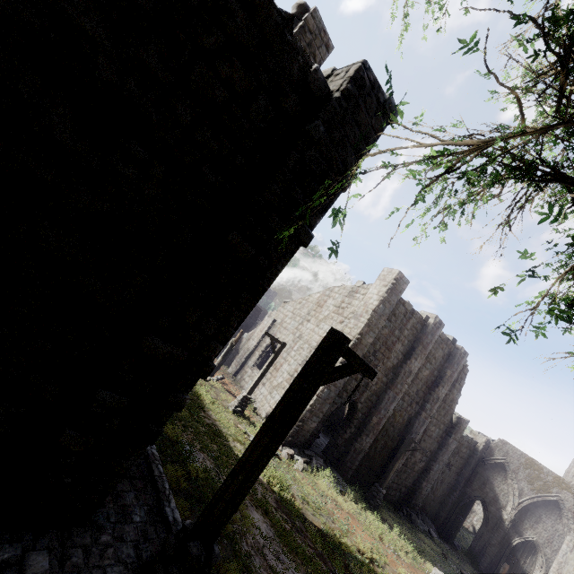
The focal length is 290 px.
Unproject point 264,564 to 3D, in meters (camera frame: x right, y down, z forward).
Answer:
(-0.57, 6.96, 7.20)

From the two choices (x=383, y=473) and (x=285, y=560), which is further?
(x=383, y=473)

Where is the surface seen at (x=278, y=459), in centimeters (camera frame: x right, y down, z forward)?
(-41, 828, 1377)

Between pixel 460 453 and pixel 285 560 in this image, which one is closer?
pixel 285 560

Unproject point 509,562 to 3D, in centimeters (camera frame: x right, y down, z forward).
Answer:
(1786, 2210, 2300)

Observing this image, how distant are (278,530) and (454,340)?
18.3 meters

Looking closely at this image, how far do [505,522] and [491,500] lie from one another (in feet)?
5.10

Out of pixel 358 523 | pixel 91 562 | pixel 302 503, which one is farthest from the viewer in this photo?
pixel 358 523

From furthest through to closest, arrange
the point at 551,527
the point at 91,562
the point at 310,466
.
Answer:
the point at 551,527
the point at 310,466
the point at 91,562

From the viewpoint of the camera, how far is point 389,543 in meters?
13.0

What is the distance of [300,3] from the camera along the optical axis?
29.9 ft

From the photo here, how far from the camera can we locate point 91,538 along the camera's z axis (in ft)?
14.6

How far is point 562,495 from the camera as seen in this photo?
23.2 m

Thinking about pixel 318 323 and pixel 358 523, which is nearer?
pixel 358 523

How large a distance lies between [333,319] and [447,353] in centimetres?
949

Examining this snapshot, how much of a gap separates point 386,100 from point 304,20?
5980mm

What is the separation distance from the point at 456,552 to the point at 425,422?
11512mm

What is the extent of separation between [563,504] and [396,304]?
2268 centimetres

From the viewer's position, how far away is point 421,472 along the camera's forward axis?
22.8 metres

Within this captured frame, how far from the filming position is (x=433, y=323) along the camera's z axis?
19.6 meters

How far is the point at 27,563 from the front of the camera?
12.0ft

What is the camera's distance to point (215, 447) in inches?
438

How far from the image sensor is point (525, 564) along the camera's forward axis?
74.6 feet
